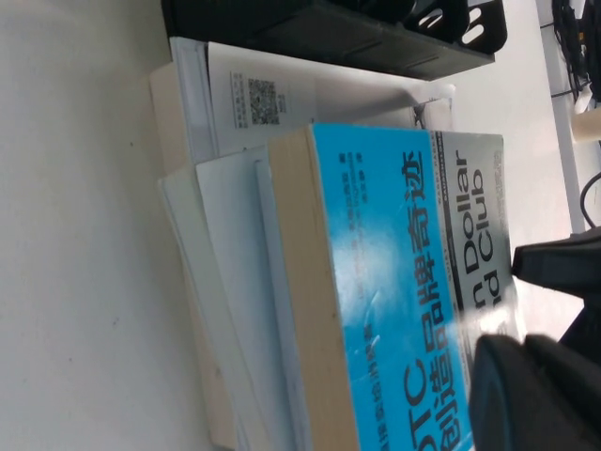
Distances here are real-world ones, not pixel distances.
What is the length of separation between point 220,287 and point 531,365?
0.16m

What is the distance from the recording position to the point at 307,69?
1.063 feet

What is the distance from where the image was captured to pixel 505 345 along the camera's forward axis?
105 mm

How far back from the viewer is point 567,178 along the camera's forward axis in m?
0.99

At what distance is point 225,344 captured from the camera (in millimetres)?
252

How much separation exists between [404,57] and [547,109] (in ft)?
2.27

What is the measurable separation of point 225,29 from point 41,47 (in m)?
0.09

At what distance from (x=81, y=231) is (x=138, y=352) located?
0.208ft

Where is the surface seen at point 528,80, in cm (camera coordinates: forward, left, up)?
(88.4, -35.7, 23.6)

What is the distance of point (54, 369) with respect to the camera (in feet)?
0.79

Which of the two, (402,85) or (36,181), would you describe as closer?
(36,181)

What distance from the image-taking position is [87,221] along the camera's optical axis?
0.26m

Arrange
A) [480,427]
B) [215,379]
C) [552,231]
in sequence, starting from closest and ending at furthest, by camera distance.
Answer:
[480,427]
[215,379]
[552,231]

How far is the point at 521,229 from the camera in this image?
744 millimetres

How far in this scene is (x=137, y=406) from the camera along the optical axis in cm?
26.8

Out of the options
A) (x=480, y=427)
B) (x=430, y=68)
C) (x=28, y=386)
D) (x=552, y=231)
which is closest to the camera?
(x=480, y=427)

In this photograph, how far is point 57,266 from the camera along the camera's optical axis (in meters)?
0.25

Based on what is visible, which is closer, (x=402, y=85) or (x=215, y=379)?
(x=215, y=379)

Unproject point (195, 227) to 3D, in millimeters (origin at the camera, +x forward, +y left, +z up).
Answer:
(244, 43, 2)

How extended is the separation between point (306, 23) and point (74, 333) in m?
0.18

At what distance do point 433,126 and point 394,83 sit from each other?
0.06 m

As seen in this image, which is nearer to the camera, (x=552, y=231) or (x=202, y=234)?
(x=202, y=234)

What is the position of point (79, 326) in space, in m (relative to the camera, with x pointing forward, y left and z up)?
(0.252, 0.096, -0.041)
